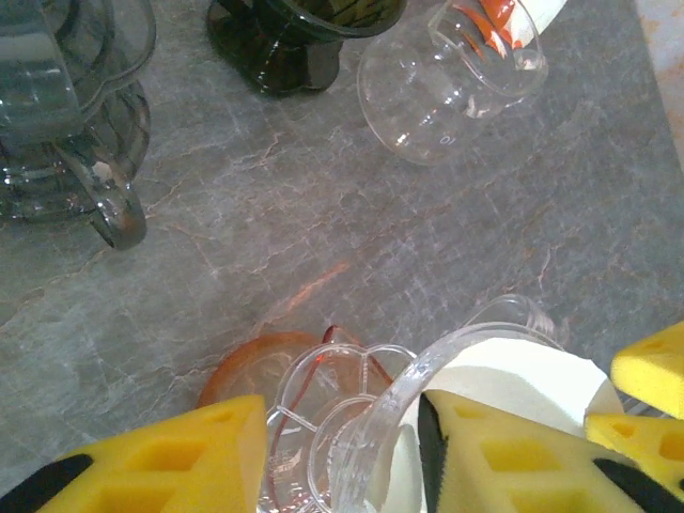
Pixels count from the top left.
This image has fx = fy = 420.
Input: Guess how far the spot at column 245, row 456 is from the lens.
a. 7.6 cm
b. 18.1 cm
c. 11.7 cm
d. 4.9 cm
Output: a
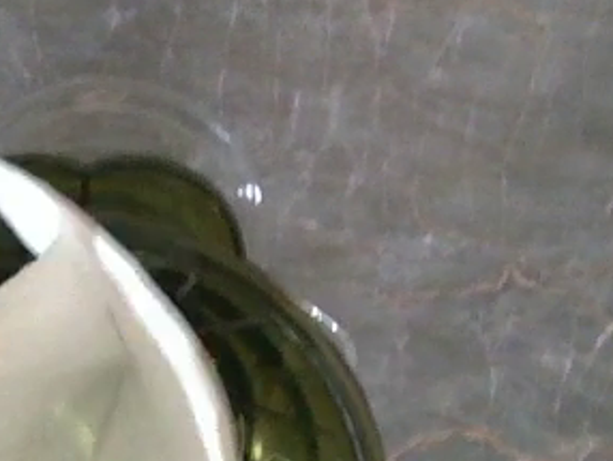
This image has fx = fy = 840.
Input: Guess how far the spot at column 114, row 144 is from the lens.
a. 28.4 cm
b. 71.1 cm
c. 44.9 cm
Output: a
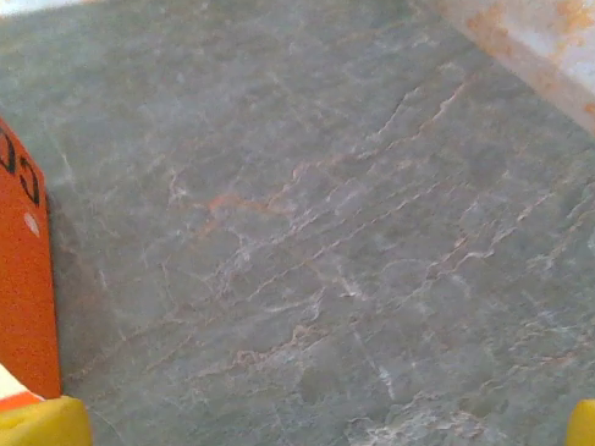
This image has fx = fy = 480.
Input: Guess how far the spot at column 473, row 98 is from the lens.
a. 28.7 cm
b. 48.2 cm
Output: a
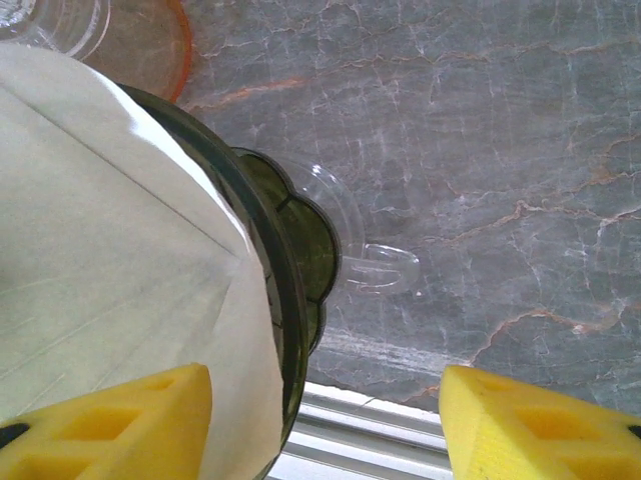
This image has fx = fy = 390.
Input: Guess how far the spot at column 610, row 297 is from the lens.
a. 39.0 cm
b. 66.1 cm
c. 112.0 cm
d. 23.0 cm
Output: d
